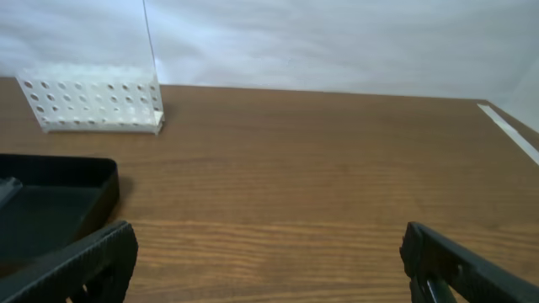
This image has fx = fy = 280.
How far forward must the end effector still travel before its fingertips draw level with the black tray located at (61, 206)?
(a) 11 centimeters
(b) 17 centimeters
b
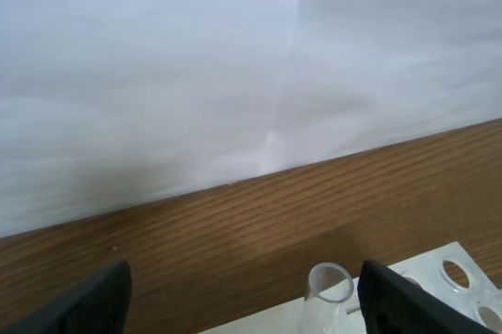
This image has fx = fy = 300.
How far forward must the end effector still travel before its fingertips draw level with the white perforated plastic rack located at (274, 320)?
(a) 17 centimeters
(b) 2 centimeters
(c) 8 centimeters
(d) 4 centimeters
c
